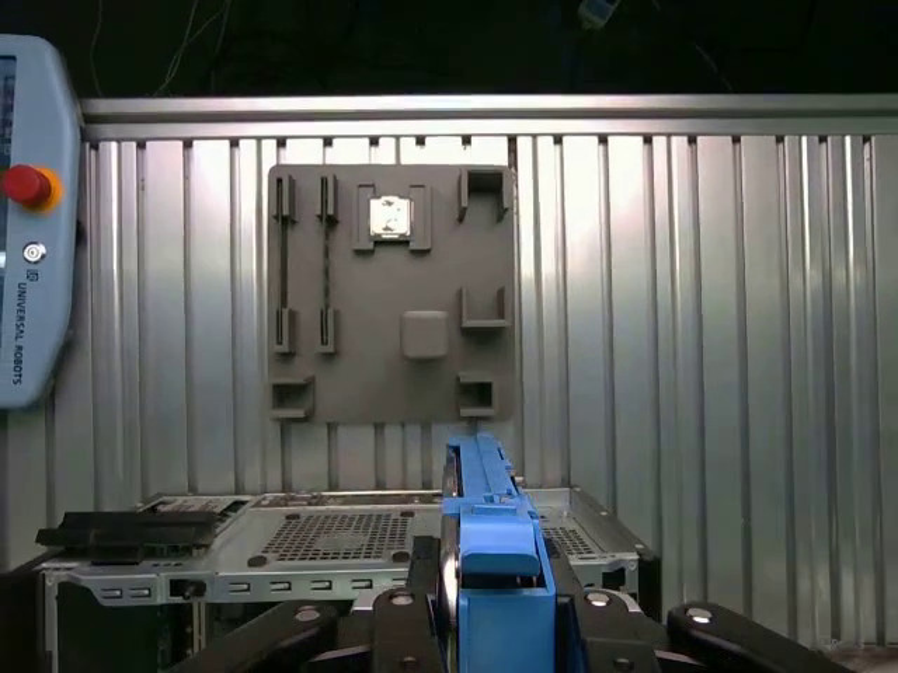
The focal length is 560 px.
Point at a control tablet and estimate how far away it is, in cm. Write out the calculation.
Pixel: (28, 226)
Edges: (40, 38), (40, 396)
Apparent size = 396 - 38 = 358 px
Physical size ≈ 28.2 cm
Distance = focal length × physical size / apparent size = 560 × 28.2 / 358 = 44.1 cm
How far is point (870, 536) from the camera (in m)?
0.483
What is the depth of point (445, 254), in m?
0.466
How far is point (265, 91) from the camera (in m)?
1.281
